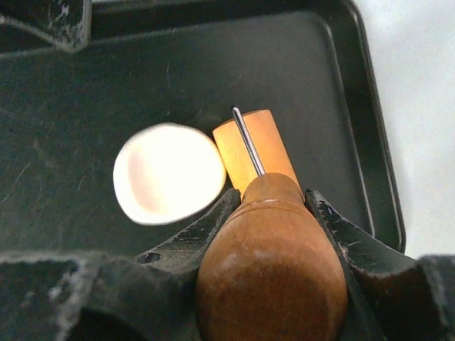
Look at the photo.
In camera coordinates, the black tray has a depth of 24.1 cm.
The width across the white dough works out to 6.7 cm.
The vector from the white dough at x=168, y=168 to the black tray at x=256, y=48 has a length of 10.7 cm.
